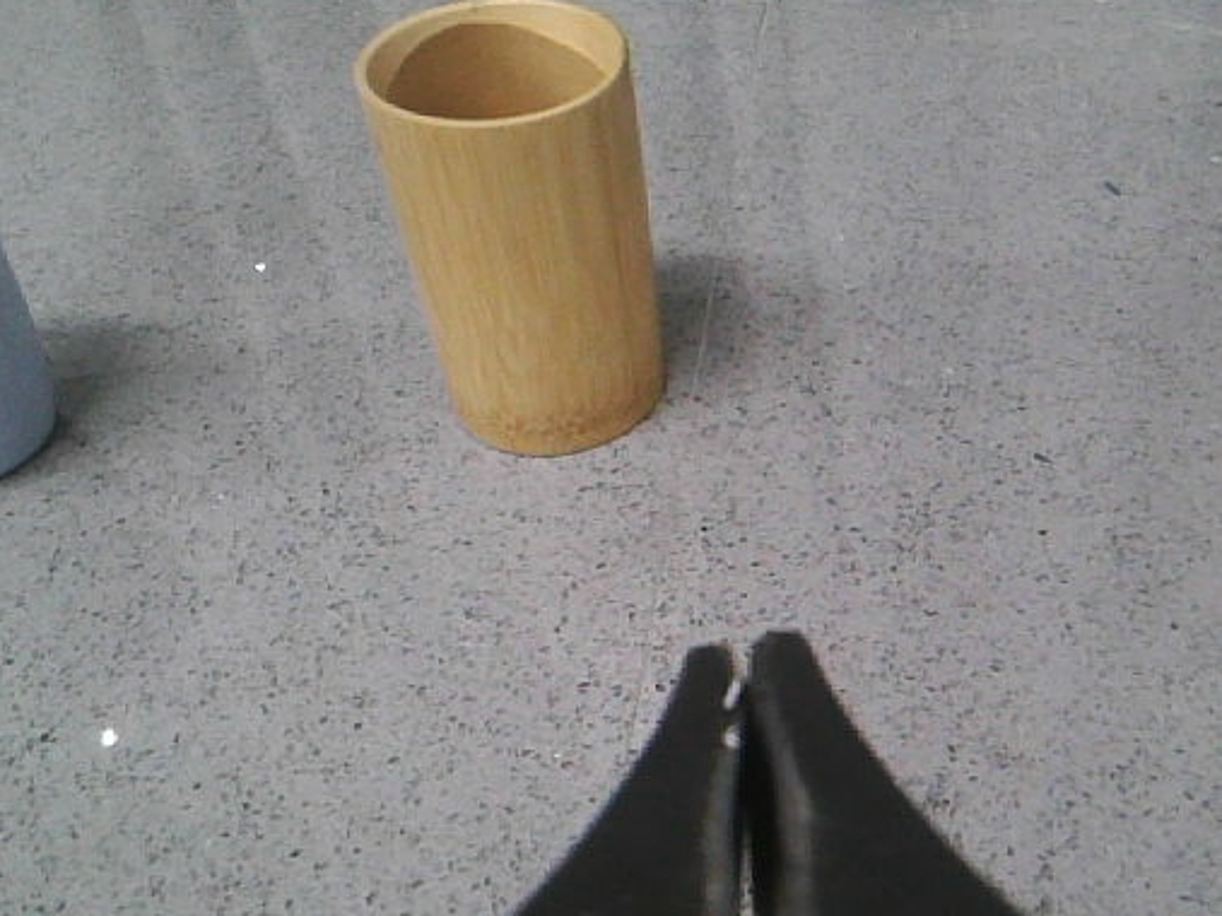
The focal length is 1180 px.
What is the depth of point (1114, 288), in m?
0.470
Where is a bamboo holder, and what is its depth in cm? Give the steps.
Location: (497, 97)
Opposite edges: (473, 2), (605, 440)
Apparent span = √((605 - 473)² + (440 - 2)²) = 457 px
Physical span ≈ 14.8 cm
Distance from the camera = focal length · physical span / apparent span = 1180 · 14.8 / 457 = 38.2 cm
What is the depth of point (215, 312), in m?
0.476
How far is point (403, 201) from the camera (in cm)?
34.4
